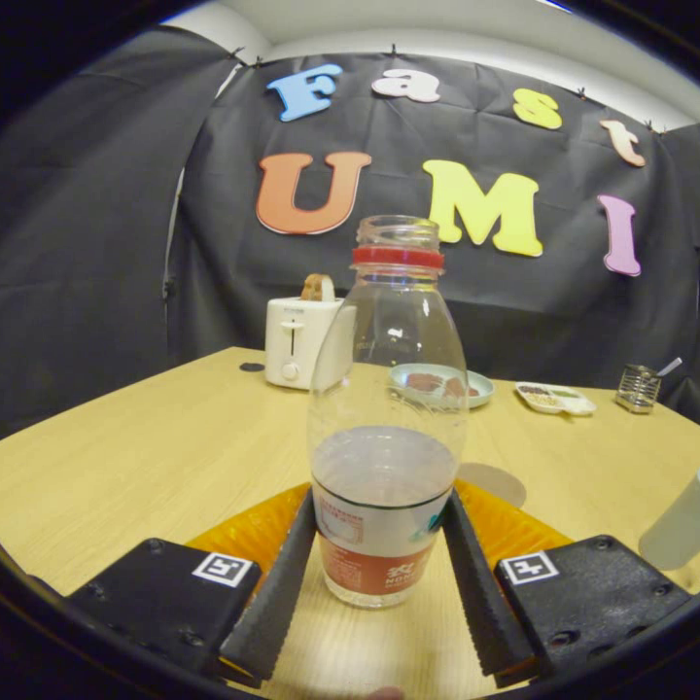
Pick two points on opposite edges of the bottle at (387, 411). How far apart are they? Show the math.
Actual span ≈ 5.5 cm
Edges: (309, 411), (467, 411)
Span in the image = 467 - 309 = 158 px
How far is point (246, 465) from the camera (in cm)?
28.1
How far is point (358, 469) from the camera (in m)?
0.101
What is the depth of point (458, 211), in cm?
73.7
